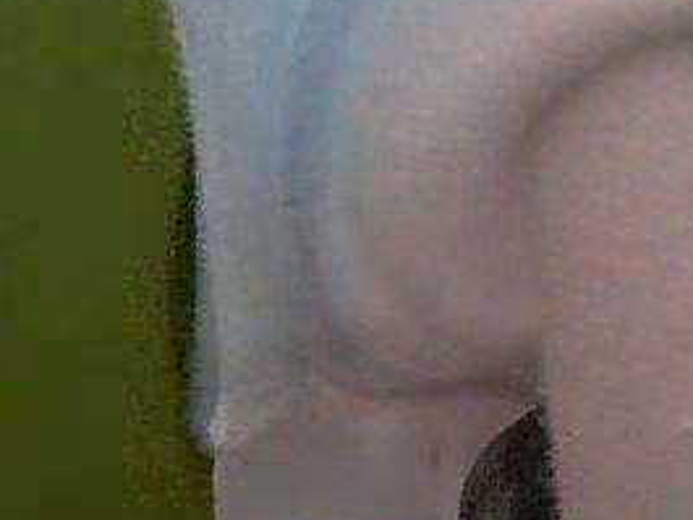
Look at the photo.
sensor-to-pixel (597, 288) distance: 0.056 m
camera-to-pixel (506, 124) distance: 0.059 m
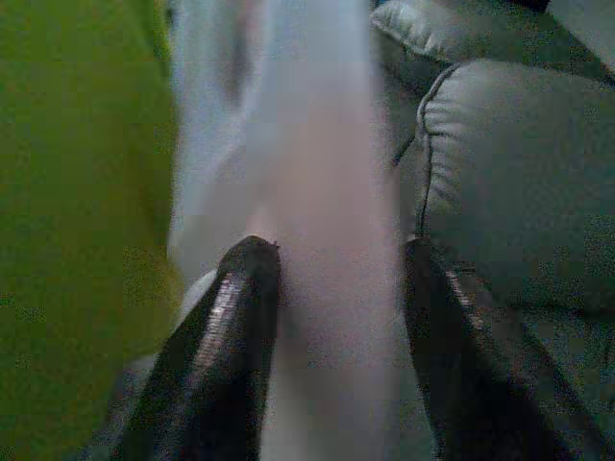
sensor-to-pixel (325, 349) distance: 0.086 m
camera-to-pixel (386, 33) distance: 0.502 m
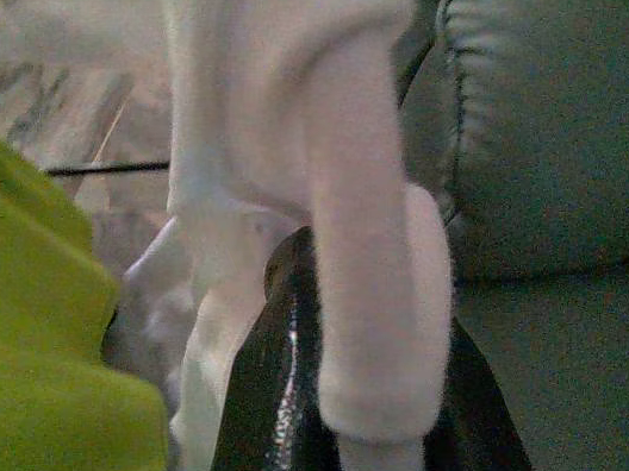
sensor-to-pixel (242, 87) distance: 0.070 m
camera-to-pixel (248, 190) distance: 0.100 m
